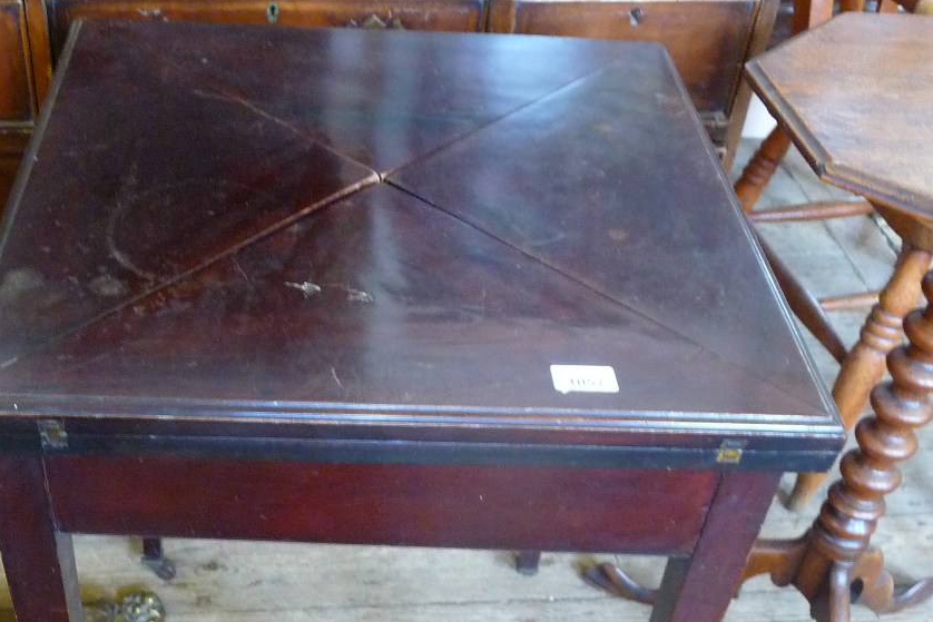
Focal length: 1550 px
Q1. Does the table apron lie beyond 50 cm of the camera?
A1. Yep

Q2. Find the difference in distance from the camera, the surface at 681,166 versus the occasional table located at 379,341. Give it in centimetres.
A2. 17.5 cm

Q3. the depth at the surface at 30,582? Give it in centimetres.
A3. 101.5 cm

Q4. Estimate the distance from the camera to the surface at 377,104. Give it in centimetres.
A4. 120.0 cm

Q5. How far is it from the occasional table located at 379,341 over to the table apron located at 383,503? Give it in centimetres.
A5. 10.4 cm

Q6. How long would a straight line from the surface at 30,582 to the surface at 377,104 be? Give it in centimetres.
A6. 45.8 cm

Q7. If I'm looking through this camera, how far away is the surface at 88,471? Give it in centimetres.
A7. 96.2 cm

